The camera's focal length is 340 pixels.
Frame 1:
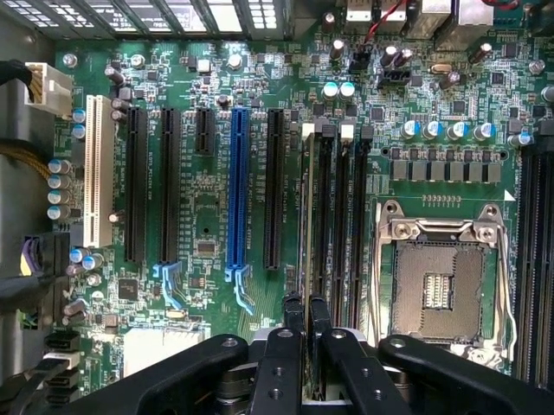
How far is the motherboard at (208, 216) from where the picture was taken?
approx. 20.2 cm
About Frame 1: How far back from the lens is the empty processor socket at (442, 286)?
approx. 19.4 cm
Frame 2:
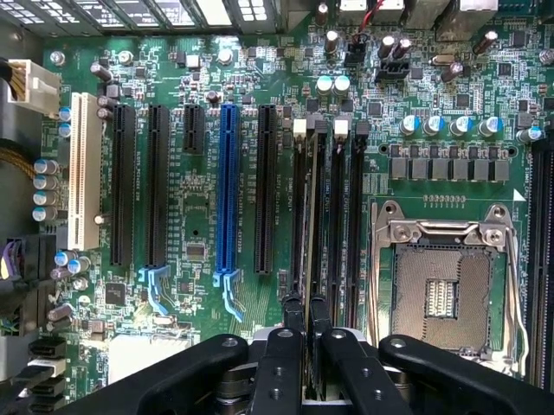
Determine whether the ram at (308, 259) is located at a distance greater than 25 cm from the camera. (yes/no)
no
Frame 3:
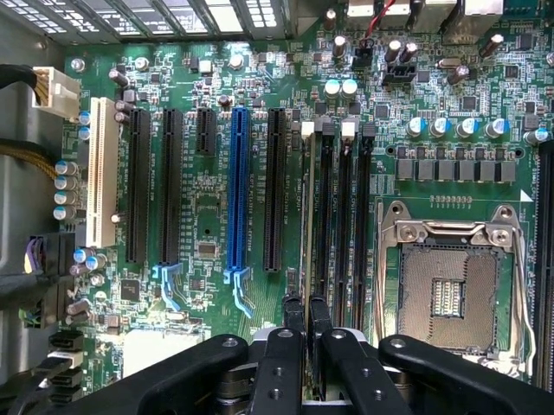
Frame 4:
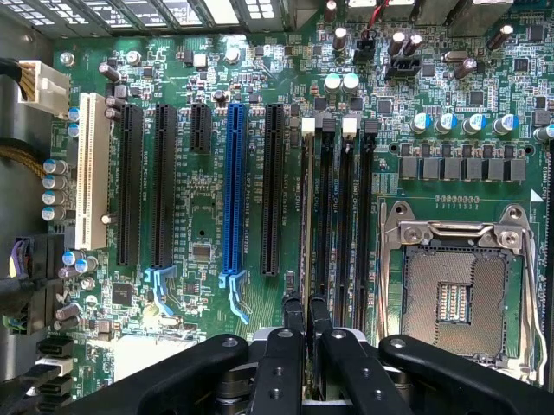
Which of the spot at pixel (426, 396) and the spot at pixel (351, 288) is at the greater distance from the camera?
the spot at pixel (351, 288)
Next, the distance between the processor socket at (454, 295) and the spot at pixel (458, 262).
approx. 1.7 cm
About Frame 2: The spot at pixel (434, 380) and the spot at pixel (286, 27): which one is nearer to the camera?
the spot at pixel (434, 380)
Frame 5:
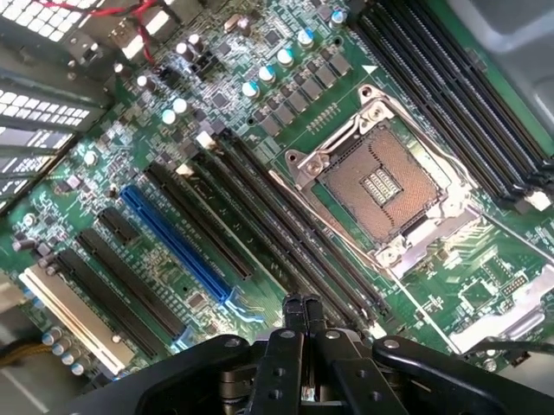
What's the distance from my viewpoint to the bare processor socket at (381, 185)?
approx. 20.2 cm
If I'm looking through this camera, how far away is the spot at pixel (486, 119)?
approx. 19.0 cm
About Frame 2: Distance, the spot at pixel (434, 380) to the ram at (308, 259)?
approx. 10.0 cm
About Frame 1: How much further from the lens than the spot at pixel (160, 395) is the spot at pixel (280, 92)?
approx. 11.9 cm
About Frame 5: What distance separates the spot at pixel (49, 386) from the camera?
approx. 21.4 cm
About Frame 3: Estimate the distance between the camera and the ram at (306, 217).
approx. 19.1 cm
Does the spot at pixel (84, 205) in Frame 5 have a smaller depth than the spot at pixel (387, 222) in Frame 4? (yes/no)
no
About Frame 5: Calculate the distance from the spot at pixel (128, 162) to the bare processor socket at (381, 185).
approx. 15.4 cm
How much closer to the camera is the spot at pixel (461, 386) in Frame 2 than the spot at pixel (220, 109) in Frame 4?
10.9 cm
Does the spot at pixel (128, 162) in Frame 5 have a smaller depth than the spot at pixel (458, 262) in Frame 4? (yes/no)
no
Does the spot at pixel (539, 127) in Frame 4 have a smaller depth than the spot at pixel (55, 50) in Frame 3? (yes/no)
yes
